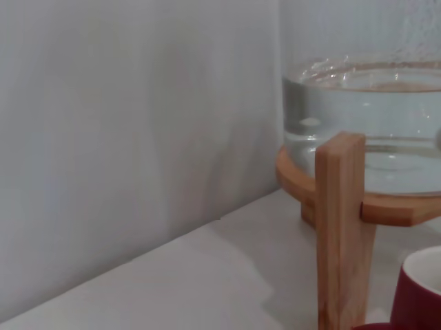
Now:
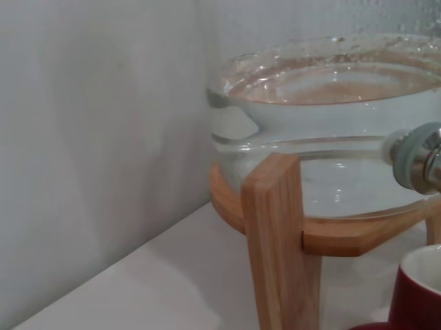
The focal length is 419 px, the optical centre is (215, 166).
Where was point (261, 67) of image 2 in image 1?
[331, 67]
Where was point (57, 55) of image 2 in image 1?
[155, 49]
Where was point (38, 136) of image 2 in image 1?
[132, 116]
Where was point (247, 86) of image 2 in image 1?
[318, 79]
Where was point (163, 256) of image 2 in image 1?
[222, 235]
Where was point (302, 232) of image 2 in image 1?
[361, 202]
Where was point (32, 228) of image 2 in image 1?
[117, 195]
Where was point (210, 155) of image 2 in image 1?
[269, 153]
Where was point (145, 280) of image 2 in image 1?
[207, 253]
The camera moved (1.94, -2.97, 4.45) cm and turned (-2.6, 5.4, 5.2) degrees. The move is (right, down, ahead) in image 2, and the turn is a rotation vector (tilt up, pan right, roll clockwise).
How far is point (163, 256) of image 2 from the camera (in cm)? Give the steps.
Match in image 1: (222, 235)
Lens distortion: small
Without the rotation = (222, 235) rotated by (2.6, -5.4, -5.2) degrees = (188, 217)
Shift in y = 217 - 256 = -39 px
Pixels from centre = 217 - 166 = 51 px
Depth = (focal length × move down - pixels from centre × move ahead) / shift = (419 × (-2.97) - 51 × 4.45) / (-39) = (-1244.43 - 226.95) / (-39) = -1471.38 / (-39) = 37.7 cm
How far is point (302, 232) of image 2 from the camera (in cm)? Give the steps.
Match in image 1: (361, 202)
Lens distortion: small
Without the rotation = (361, 202) rotated by (2.6, -5.4, -5.2) degrees = (319, 171)
Shift in y = 171 - 232 = -61 px
Pixels from centre = 171 - 166 = 5 px
Depth = (focal length × move down - pixels from centre × move ahead) / shift = (419 × (-2.97) - 5 × 4.45) / (-61) = (-1244.43 - 22.25) / (-61) = -1266.68 / (-61) = 20.8 cm
